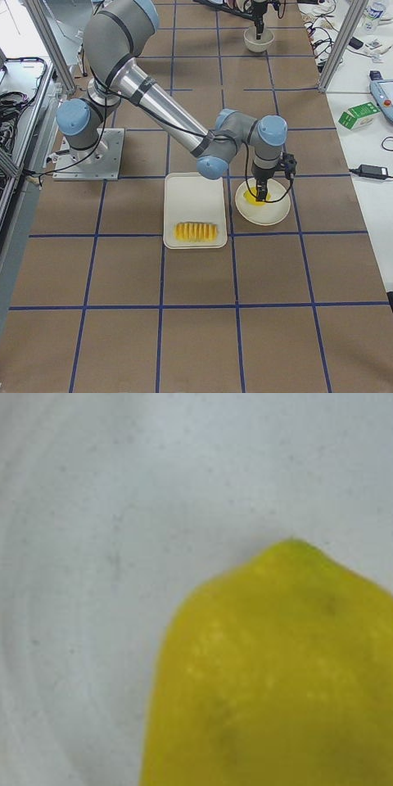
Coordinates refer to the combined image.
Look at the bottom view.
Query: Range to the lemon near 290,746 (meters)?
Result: The z-distance from the camera to the lemon near 290,746 is 0.153 m.
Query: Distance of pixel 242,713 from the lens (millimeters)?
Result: Along the camera's viewing axis, pixel 242,713 is 155 mm out.
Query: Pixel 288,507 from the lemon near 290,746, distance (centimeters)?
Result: The segment joining pixel 288,507 and the lemon near 290,746 has a length of 7.3 cm.
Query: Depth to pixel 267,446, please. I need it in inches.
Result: The range from the camera to pixel 267,446 is 8.0 in.
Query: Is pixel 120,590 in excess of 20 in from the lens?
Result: no
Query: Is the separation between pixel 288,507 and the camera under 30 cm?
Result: yes
